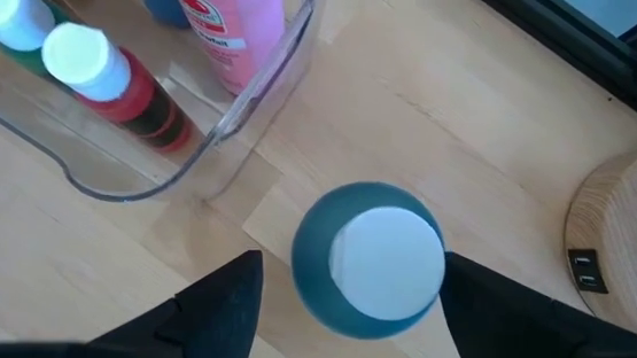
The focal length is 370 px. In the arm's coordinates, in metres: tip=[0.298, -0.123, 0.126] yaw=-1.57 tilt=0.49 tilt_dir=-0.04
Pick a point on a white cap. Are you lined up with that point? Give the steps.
White cap: at (386, 257)
Going straight down, the gripper lands at: (355, 267)
Gap right in the image ≈ 0.005 m
Gap up in the image ≈ 0.003 m
Image right, in the arm's axes = (cos(yaw), sin(yaw)) = (cos(-1.57), sin(-1.57)) = (0.001, -1.000)
Image up, in the arm's axes = (-sin(yaw), cos(yaw)) = (1.000, 0.001)
Move = gap right * image right + gap up * image up = 0.005 * (0.001, -1.000) + 0.003 * (1.000, 0.001) = (0.003, -0.005) m
New position = tip + move = (0.298, -0.123) + (0.003, -0.005) = (0.301, -0.128) m
Distance to move = sqrt(0.003^2 + (-0.005)^2) = 0.006 m
Lined up (within 0.02 m)? 0.006 < 0.02, so yes
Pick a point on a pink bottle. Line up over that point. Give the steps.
Pink bottle: at (238, 24)
Going straight down, the gripper lands at: (355, 267)
Gap right in the image ≈ -0.046 m
Gap up in the image ≈ 0.107 m
Image right, in the arm's axes = (cos(yaw), sin(yaw)) = (cos(-1.57), sin(-1.57)) = (0.001, -1.000)
Image up, in the arm's axes = (-sin(yaw), cos(yaw)) = (1.000, 0.001)
Move = gap right * image right + gap up * image up = -0.046 * (0.001, -1.000) + 0.107 * (1.000, 0.001) = (0.107, 0.046) m
New position = tip + move = (0.298, -0.123) + (0.107, 0.046) = (0.405, -0.077) m
Distance to move = sqrt(0.107^2 + 0.046^2) = 0.116 m
Lined up already (within 0.02 m)? 0.116 >= 0.02, so no
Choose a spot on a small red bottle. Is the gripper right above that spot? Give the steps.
Small red bottle: at (113, 84)
Going straight down, the gripper lands at: (355, 267)
Gap right in the image ≈ -0.101 m
Gap up in the image ≈ 0.079 m
Image right, in the arm's axes = (cos(yaw), sin(yaw)) = (cos(-1.57), sin(-1.57)) = (0.001, -1.000)
Image up, in the arm's axes = (-sin(yaw), cos(yaw)) = (1.000, 0.001)
Move = gap right * image right + gap up * image up = -0.101 * (0.001, -1.000) + 0.079 * (1.000, 0.001) = (0.079, 0.101) m
New position = tip + move = (0.298, -0.123) + (0.079, 0.101) = (0.377, -0.022) m
Distance to move = sqrt(0.079^2 + 0.101^2) = 0.128 m
Lined up (within 0.02 m)? 0.128 >= 0.02, so no
